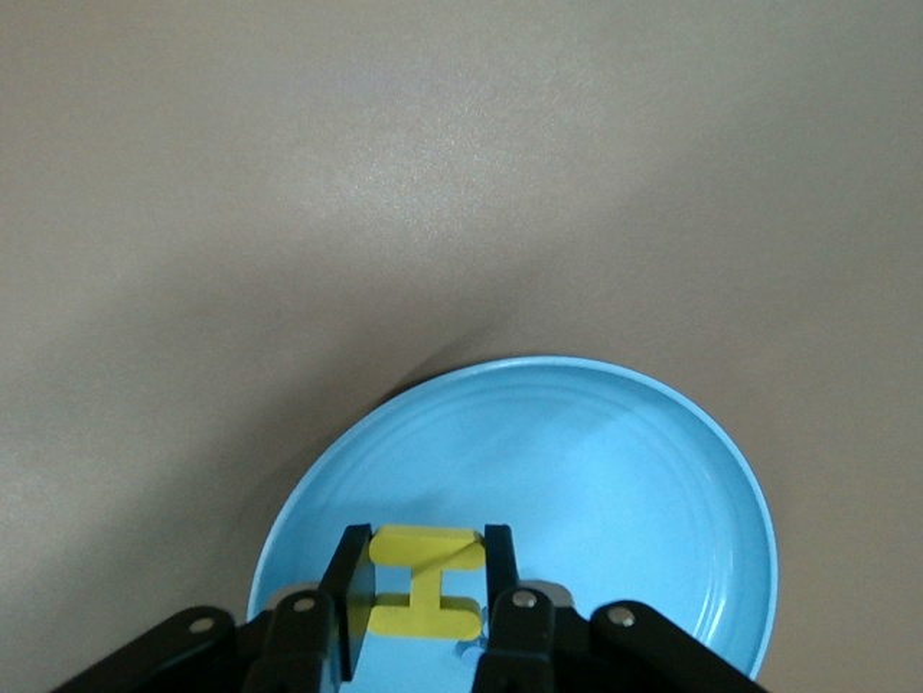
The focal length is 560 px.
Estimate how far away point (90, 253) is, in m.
0.186
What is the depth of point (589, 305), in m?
0.214
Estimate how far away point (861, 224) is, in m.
0.226
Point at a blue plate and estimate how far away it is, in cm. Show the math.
Pixel: (626, 497)
Opposite edges: (306, 475), (772, 530)
Size in the image = √((772 - 306)² + (530 - 475)²) = 469 px
Physical size ≈ 17.2 cm
Depth = focal length · physical size / size in the image = 560 · 17.2 / 469 = 20.5 cm
